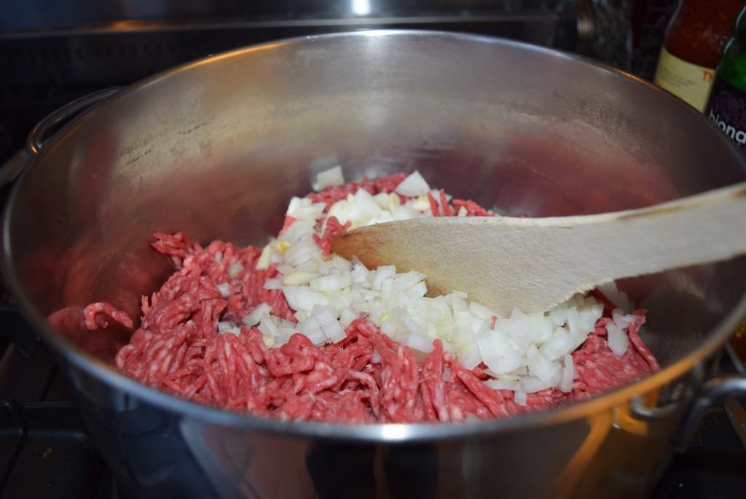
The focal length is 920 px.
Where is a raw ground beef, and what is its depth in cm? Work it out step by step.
Location: (335, 367)
Opposite edges: (89, 317), (657, 367)
Apparent span = sqrt((657 - 89)^2 + (367 - 317)^2) = 570 px
Actual span ≈ 21.4 cm
Distance from the camera = focal length * actual span / apparent span = 920 * 21.4 / 570 = 34.5 cm
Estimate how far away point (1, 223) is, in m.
0.30
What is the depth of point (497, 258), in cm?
34.9
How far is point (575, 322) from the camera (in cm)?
36.3
